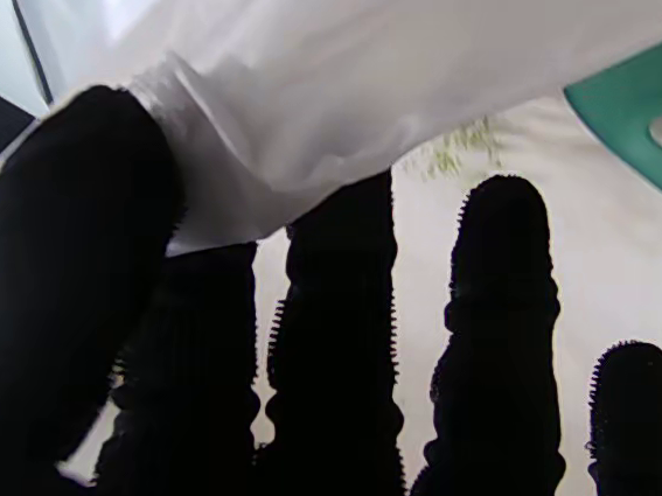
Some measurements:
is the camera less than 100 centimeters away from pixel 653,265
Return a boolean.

true

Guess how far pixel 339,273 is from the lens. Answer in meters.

0.120 meters

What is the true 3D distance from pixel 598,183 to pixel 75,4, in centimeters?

197.9 centimeters

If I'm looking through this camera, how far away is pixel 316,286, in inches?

4.7 inches

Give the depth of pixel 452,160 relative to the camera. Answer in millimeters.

737 millimeters

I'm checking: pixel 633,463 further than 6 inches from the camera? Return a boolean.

false

